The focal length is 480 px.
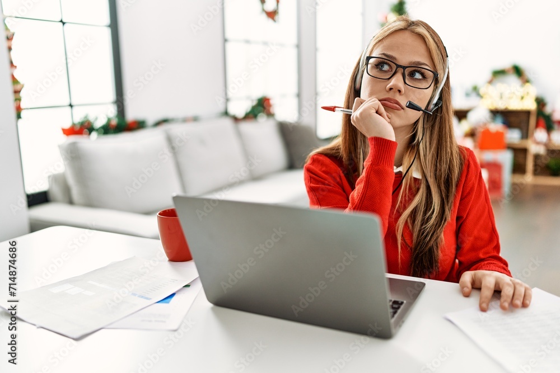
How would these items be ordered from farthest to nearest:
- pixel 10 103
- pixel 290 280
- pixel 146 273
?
1. pixel 10 103
2. pixel 146 273
3. pixel 290 280

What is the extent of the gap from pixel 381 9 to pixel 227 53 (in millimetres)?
3502

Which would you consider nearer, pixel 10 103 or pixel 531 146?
pixel 10 103

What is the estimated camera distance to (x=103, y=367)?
2.28 ft

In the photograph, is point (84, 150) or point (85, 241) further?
point (84, 150)

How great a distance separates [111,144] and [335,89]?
381 centimetres

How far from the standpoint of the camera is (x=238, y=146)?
3.44 metres

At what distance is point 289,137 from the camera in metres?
3.95

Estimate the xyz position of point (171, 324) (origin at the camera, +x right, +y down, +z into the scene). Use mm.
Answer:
(-183, 232, 813)

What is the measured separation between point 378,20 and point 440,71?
18.8ft

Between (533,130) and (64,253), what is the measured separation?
18.4 feet

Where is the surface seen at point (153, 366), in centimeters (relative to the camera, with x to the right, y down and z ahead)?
(-18, 26, 69)

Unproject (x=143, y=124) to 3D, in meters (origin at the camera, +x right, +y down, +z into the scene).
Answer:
(-0.85, -0.39, 3.00)

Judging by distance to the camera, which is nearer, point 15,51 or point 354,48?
point 15,51

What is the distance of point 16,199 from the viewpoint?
2.14m

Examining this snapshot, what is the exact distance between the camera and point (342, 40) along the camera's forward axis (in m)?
5.96

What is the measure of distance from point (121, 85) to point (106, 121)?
294 mm

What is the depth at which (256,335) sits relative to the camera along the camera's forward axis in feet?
2.52

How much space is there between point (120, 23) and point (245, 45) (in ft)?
4.83

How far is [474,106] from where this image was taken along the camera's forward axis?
578 centimetres

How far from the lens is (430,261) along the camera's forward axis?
4.00ft

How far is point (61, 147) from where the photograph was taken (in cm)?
239

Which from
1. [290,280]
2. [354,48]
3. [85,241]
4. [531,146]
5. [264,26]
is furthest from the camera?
[354,48]
